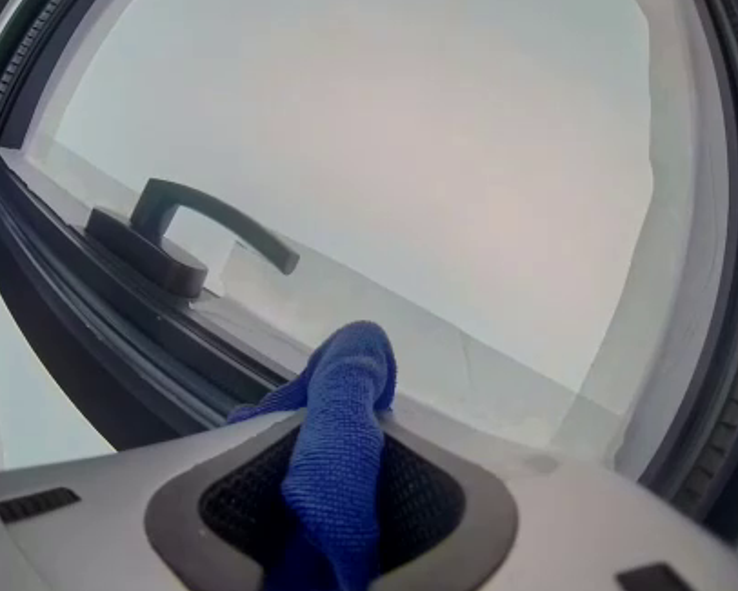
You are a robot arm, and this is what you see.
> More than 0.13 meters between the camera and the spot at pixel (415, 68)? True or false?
true
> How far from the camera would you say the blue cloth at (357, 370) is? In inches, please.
4.1
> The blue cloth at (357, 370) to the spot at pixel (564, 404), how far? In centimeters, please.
16.6
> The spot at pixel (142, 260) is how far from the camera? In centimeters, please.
14.0
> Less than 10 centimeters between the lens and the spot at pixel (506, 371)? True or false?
false
